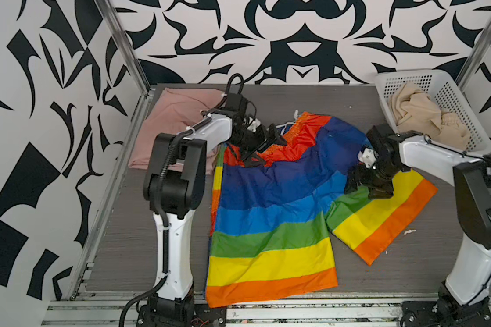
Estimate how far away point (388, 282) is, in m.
0.82
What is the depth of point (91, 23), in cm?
101.2
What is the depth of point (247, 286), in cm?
79.6
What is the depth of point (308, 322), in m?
0.77
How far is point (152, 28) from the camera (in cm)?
109.6
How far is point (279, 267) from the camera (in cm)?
81.7
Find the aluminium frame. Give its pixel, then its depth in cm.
(366, 322), 76.5 cm
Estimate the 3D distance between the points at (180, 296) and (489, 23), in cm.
116.0
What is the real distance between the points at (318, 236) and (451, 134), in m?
0.51
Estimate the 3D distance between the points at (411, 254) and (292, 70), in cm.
72.4
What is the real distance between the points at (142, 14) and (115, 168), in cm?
50.5
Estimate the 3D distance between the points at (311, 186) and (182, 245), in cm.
42.7
